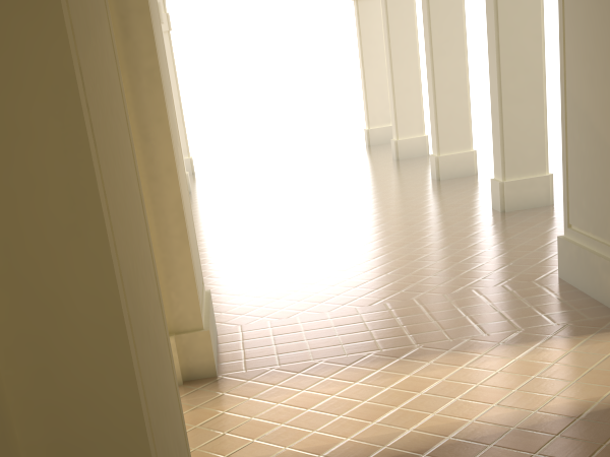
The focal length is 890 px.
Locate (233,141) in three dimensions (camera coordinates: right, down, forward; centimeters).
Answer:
(-257, -303, 3257)

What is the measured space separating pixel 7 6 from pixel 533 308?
655cm

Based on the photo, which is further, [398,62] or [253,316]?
[398,62]

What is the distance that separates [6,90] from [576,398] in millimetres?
4698

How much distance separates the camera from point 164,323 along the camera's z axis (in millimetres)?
4267

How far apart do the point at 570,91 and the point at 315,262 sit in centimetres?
395

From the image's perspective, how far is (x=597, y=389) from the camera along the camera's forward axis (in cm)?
633

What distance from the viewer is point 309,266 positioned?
1133 centimetres

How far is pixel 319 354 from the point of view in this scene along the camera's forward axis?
783cm

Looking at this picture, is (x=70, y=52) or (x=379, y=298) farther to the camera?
(x=379, y=298)

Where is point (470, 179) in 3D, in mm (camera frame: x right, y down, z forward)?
(2882, -817, 16401)

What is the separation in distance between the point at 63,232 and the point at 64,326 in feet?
1.04

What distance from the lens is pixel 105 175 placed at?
3.06 metres

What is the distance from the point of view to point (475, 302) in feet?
29.0

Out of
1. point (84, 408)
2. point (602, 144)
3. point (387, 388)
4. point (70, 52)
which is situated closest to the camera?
point (70, 52)

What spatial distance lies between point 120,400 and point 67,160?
0.82 metres

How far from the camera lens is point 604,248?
325 inches

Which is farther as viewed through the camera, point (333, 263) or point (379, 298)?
point (333, 263)

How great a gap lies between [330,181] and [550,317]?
431 inches

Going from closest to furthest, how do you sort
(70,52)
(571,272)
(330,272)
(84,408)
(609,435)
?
(70,52), (84,408), (609,435), (571,272), (330,272)

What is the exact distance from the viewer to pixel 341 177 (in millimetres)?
19146

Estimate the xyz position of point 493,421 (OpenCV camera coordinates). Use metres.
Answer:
(1.27, 1.29, 5.98)

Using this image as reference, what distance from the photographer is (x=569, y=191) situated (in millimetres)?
8961
